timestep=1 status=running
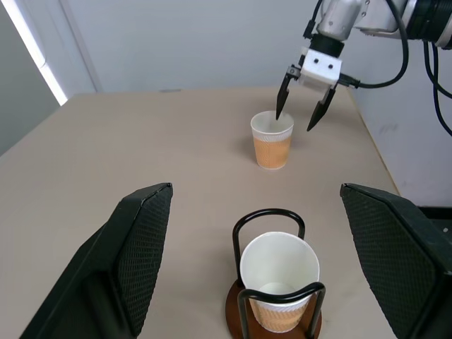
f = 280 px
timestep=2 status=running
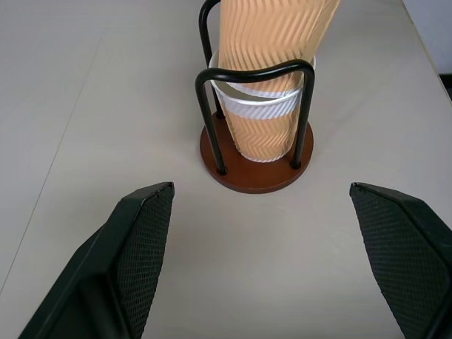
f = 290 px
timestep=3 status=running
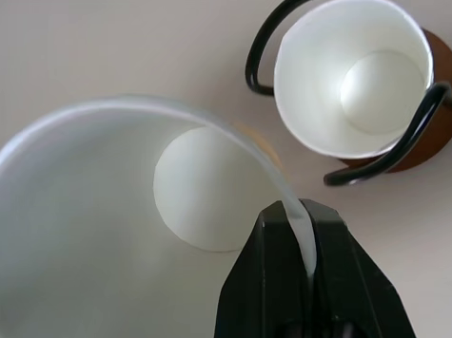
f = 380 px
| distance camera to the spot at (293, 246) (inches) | 2.7 |
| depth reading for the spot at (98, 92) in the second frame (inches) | 13.4 |
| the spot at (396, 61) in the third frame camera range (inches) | 9.6 |
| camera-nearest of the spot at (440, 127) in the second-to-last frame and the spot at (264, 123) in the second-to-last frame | spot at (264, 123) in the second-to-last frame |
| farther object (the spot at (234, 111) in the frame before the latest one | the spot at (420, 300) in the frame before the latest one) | spot at (234, 111) in the frame before the latest one |
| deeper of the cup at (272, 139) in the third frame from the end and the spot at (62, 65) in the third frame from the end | spot at (62, 65) in the third frame from the end |
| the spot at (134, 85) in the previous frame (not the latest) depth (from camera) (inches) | 13.3 |
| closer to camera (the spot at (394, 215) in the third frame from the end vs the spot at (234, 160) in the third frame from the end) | spot at (394, 215) in the third frame from the end |
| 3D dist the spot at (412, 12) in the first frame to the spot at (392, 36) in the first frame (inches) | 1.3 |
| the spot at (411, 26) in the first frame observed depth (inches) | 14.2 |
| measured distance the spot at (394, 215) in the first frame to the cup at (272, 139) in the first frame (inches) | 14.3 |
